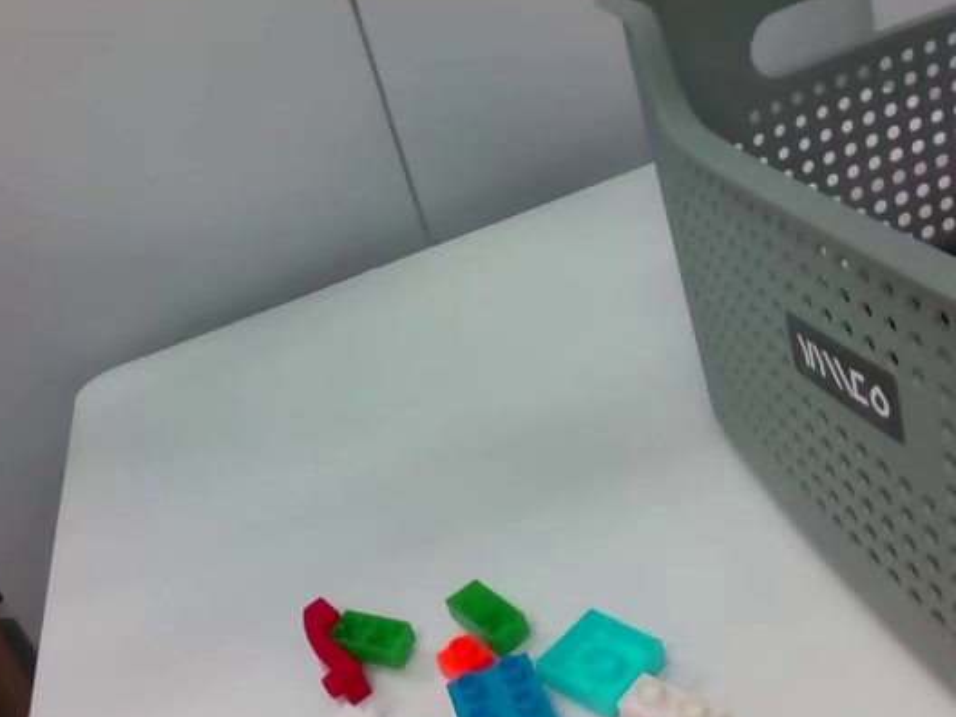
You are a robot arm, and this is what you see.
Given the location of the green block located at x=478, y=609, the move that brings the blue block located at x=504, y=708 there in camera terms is 0.5 cm to the left, 2.4 cm up and 4.2 cm forward.
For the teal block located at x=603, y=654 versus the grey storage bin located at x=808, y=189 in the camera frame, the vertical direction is down.
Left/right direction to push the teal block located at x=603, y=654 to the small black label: right.
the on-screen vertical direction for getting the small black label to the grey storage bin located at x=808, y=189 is up
